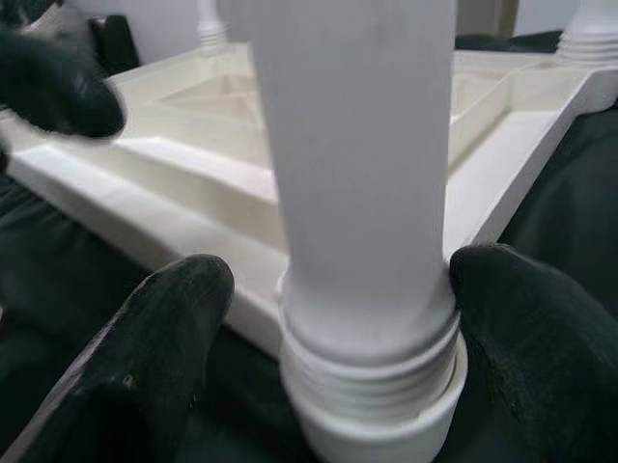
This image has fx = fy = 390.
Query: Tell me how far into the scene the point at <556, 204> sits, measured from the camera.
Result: The depth is 20.0 cm.
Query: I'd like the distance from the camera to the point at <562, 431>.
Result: I'd say 6.1 cm.
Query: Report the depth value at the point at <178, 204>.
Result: Estimated at 24.1 cm.
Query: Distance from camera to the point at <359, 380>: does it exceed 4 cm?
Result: Yes
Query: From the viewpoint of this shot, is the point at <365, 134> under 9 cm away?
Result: Yes
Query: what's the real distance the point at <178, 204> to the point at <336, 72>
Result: About 19.9 cm.
